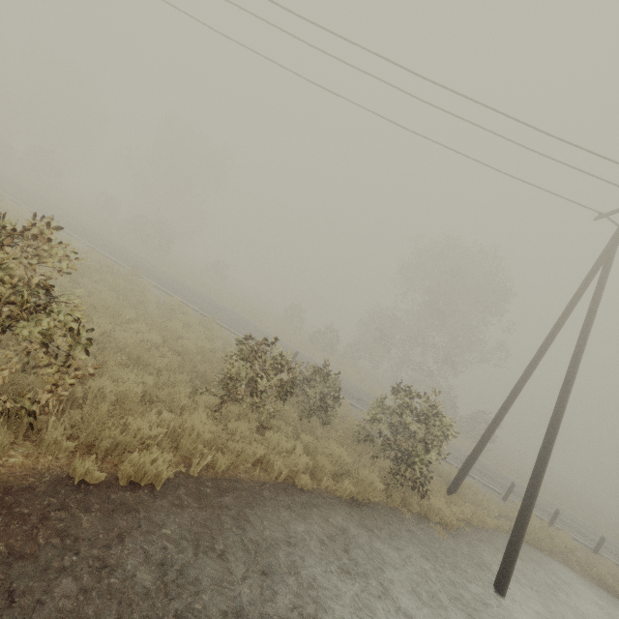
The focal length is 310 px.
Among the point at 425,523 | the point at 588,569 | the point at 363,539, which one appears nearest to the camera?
the point at 363,539

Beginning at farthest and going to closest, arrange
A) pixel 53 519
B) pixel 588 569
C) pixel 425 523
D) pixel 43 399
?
1. pixel 588 569
2. pixel 425 523
3. pixel 43 399
4. pixel 53 519

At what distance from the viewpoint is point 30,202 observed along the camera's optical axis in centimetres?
1816

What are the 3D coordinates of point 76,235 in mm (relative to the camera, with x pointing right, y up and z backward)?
(-12824, 4079, -17062)

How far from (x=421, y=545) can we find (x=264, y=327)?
20.2 meters

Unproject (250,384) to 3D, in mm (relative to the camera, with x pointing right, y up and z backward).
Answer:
(-1513, -1906, -7871)

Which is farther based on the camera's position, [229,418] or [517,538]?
[517,538]

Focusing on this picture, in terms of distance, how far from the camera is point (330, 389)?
1058cm

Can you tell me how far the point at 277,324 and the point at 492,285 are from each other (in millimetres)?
21402

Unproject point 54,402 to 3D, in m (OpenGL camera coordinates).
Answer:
(-3.48, -1.28, -4.23)

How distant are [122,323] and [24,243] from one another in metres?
5.50

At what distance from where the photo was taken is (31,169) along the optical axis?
31516 millimetres

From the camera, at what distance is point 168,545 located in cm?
396

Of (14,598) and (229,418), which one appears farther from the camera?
(229,418)

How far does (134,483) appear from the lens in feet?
14.9

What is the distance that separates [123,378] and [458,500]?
37.1 ft

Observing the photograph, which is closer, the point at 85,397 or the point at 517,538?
the point at 85,397

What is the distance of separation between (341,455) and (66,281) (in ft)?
30.1

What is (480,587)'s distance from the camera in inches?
286

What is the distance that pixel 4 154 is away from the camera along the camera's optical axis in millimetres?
31516
